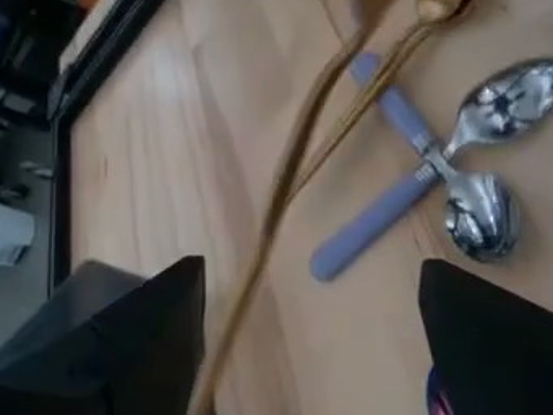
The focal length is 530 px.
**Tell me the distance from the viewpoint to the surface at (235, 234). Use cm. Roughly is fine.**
~38 cm.

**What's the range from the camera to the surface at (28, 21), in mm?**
~2807 mm.

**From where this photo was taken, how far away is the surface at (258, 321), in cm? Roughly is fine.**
~34 cm.

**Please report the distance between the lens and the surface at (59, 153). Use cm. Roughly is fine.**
~66 cm.

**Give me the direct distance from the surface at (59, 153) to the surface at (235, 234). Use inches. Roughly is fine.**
~15 in.

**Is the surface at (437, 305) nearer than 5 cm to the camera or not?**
No.

